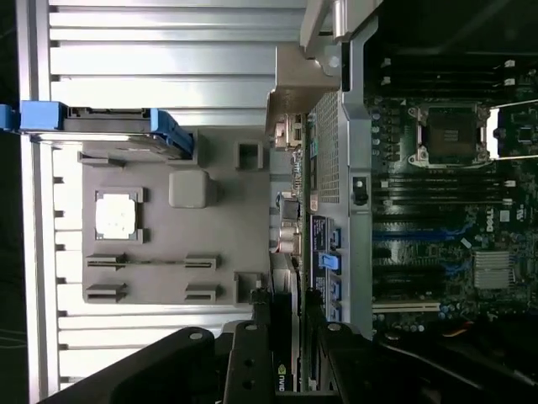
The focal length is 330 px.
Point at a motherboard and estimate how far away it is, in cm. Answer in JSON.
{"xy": [455, 191], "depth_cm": 38.6}
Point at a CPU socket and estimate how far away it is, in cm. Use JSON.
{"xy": [450, 130], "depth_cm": 38.3}
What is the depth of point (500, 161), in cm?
38.8
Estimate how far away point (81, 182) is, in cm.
38.4
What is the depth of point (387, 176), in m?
0.382
